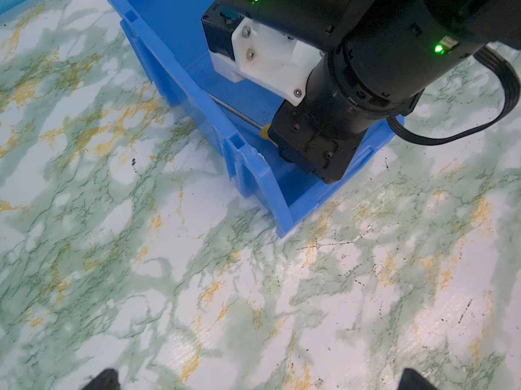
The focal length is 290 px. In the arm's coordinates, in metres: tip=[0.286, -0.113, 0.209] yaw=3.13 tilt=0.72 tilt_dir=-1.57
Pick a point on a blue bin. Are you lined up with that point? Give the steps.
Blue bin: at (160, 10)
Spot straight below the gripper: (251, 330)
Gap right in the image ≈ -0.086 m
Gap up in the image ≈ 0.280 m
Image right, in the arm's axes = (cos(yaw), sin(yaw)) = (cos(3.13), sin(3.13)) = (-1.000, 0.012)
Image up, in the arm's axes = (-sin(yaw), cos(yaw)) = (-0.012, -1.000)
Move = gap right · image right + gap up · image up = -0.086 · (-1.000, 0.012) + 0.280 · (-0.012, -1.000) = (0.083, -0.281) m
New position = tip + move = (0.286, -0.113) + (0.083, -0.281) = (0.369, -0.394) m
Length of the move = √(0.083² + (-0.281)²) = 0.293 m
Lined up (within 0.02 m)? 0.293 ≥ 0.02, so no
